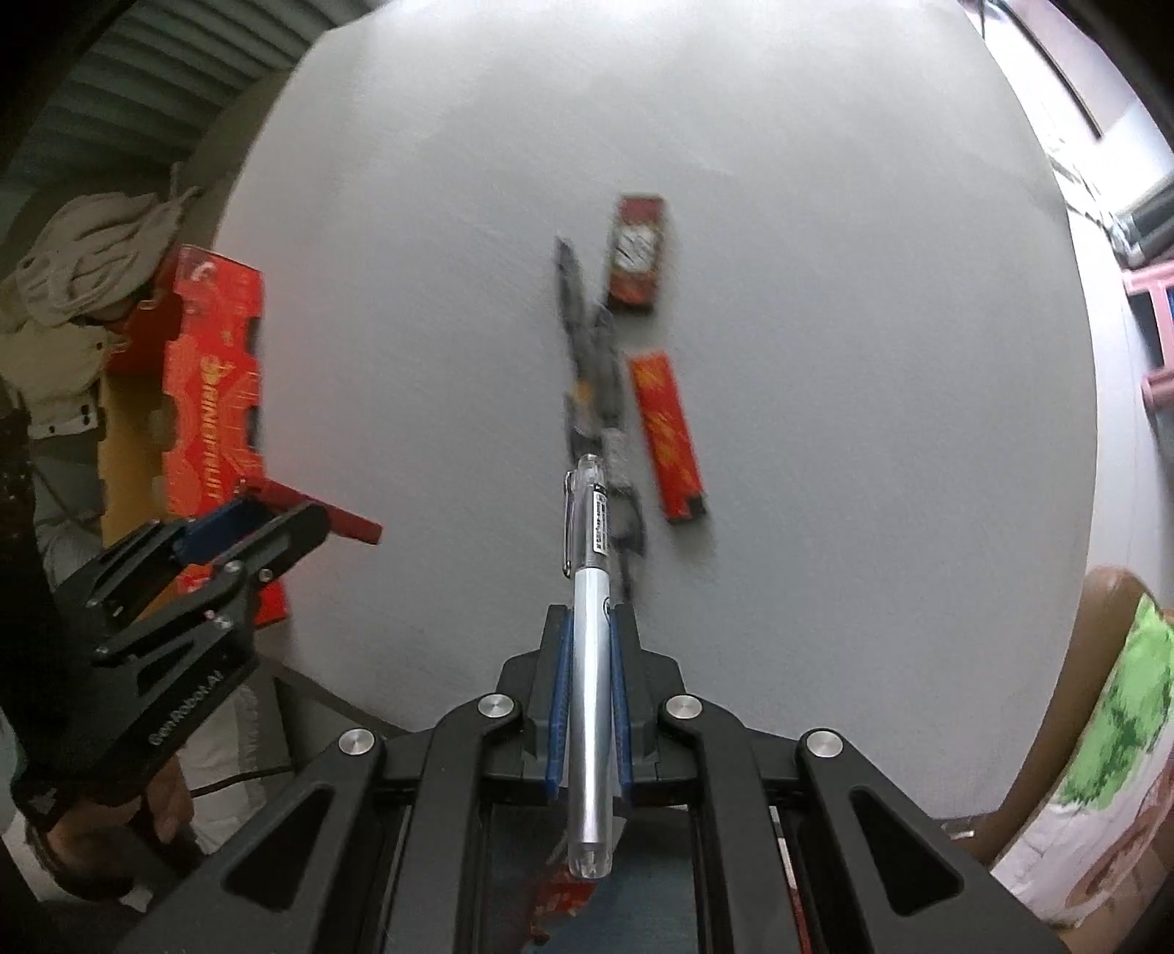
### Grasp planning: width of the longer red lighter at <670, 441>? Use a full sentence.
In reality, the longer red lighter at <670, 441> is 0.019 m wide.

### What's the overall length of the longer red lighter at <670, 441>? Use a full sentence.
The physical length of the longer red lighter at <670, 441> comes to roughly 0.075 m.

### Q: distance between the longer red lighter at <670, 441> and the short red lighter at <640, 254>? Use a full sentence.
The longer red lighter at <670, 441> and the short red lighter at <640, 254> sit about 0.092 m from each other.

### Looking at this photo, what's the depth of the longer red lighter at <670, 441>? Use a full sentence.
The image puts the longer red lighter at <670, 441> at a depth of 0.190 m.

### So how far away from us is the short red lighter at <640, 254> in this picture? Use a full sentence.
The scene depth at the short red lighter at <640, 254> is 0.192 m.

